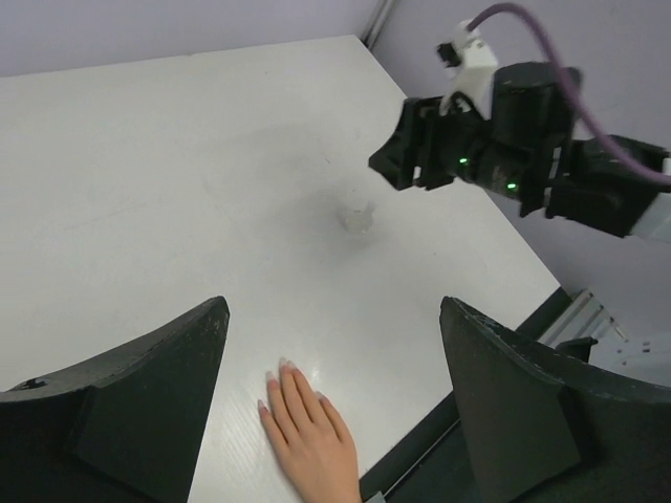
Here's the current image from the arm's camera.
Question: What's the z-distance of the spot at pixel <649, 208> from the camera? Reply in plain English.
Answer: The scene depth at the spot at pixel <649, 208> is 33.1cm.

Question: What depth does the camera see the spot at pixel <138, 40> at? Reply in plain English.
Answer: The picture puts the spot at pixel <138, 40> at a depth of 63.3cm.

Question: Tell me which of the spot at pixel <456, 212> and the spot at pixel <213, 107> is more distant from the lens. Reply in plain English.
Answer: As for the spot at pixel <456, 212> and the spot at pixel <213, 107>, the farther away is the spot at pixel <456, 212>.

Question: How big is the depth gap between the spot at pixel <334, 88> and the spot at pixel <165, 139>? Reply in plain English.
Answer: Relative to the camera, the spot at pixel <334, 88> is deeper than the spot at pixel <165, 139> by 20.3cm.

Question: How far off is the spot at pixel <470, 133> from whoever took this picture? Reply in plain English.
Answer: Looking through the camera, the spot at pixel <470, 133> is about 40.5cm away.

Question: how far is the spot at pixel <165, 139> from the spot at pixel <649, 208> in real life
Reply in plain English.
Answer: Between the spot at pixel <649, 208> and the spot at pixel <165, 139>, the distance is 59.5cm.

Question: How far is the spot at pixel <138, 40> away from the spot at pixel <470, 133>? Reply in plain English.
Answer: The 3D distance between the spot at pixel <138, 40> and the spot at pixel <470, 133> comes to 54.1cm.

